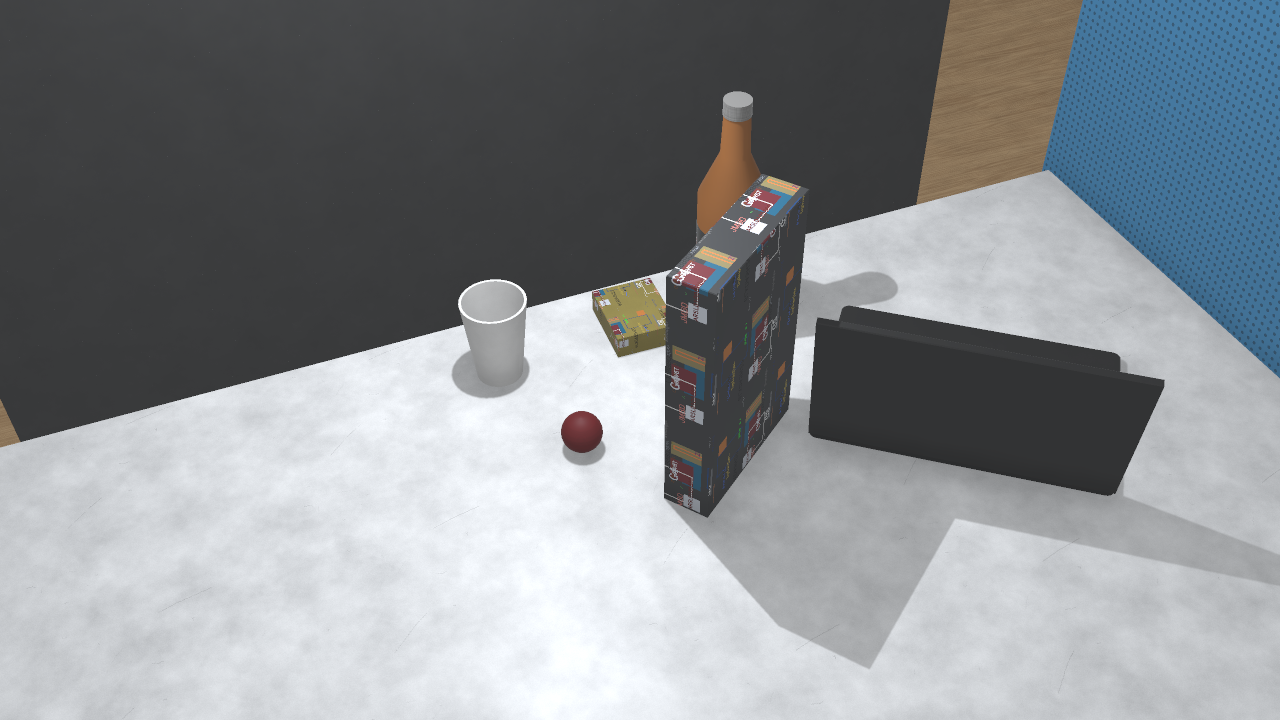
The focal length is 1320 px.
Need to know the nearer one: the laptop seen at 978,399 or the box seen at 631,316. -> laptop
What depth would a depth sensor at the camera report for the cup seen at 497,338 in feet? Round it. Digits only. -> 5
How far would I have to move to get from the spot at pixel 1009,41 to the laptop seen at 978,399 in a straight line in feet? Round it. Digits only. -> 9
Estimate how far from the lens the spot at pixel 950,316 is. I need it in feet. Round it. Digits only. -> 5
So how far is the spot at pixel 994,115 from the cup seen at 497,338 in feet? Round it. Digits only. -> 8
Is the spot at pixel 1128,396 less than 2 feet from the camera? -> No.
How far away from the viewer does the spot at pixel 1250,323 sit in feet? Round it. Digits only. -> 5
